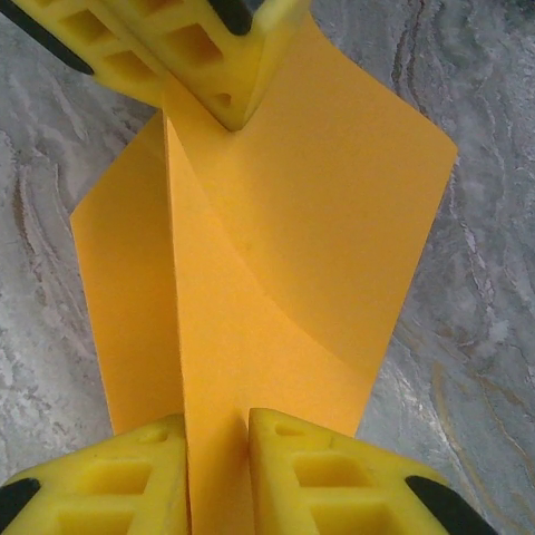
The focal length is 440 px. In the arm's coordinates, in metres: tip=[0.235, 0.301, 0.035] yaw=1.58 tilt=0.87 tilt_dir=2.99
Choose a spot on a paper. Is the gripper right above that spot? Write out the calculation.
Paper: at (285, 242)
Going straight down, the gripper lands at: (223, 432)
Offset right in the image: about 0.020 m
Offset up in the image: about 0.051 m
Image right, in the arm's axes = (cos(yaw), sin(yaw)) = (cos(1.58), sin(1.58)) = (-0.009, 1.000)
Image up, in the arm's axes = (-sin(yaw), cos(yaw)) = (-1.000, -0.009)
Move = offset right * image right + offset up * image up = 0.020 * (-0.009, 1.000) + 0.051 * (-1.000, -0.009) = (-0.051, 0.020) m
New position = tip + move = (0.235, 0.301) + (-0.051, 0.020) = (0.184, 0.321) m
Length of the move = sqrt((-0.051)^2 + 0.020^2) = 0.055 m
Lined up (within 0.02 m)? 0.055 >= 0.02, so no
